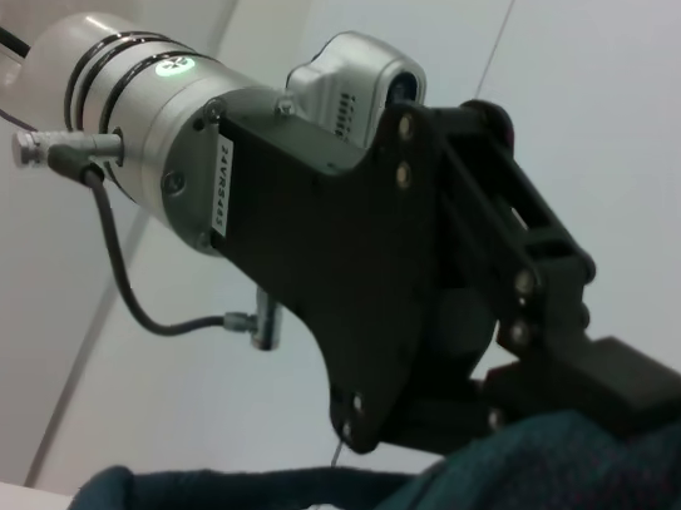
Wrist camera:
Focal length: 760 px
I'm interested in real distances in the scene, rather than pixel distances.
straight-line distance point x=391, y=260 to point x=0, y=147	1.049 m
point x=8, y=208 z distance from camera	1.112 m
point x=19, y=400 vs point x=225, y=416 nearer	point x=225, y=416
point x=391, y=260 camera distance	0.193 m
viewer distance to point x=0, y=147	1.102 m
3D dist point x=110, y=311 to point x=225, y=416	0.423 m
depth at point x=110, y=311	1.085 m
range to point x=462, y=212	0.172 m
